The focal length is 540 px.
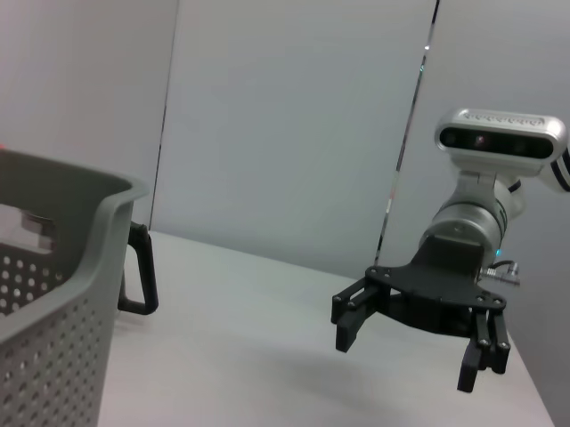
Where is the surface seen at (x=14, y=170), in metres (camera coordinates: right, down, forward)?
(-0.171, -0.030, 0.354)

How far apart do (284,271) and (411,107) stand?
325 millimetres

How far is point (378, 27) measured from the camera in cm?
83.7

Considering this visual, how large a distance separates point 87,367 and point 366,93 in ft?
2.199

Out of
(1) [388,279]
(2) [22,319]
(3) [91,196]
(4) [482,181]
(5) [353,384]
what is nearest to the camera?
(2) [22,319]

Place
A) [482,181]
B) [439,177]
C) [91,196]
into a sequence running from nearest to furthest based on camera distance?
[91,196] < [482,181] < [439,177]

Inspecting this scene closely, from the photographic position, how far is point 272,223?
922mm

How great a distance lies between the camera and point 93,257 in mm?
261

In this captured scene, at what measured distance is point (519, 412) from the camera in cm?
54.7

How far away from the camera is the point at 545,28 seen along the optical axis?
794mm

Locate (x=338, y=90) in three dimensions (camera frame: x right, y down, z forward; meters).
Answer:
(0.095, -0.202, 0.864)

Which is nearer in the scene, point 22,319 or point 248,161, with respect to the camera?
point 22,319

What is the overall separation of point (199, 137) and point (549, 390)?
70.1 cm

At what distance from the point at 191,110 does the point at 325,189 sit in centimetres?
26.0

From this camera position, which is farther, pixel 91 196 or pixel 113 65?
pixel 113 65

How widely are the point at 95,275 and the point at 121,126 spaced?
2.002 feet

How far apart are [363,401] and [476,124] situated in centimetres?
26.9

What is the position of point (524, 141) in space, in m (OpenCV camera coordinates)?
(0.186, -0.057, 0.415)

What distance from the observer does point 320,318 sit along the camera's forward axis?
680mm

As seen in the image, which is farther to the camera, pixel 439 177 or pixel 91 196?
pixel 439 177

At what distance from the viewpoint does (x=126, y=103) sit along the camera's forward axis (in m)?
0.820

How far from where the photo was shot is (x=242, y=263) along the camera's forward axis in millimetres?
838

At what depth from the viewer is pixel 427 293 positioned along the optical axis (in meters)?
0.391
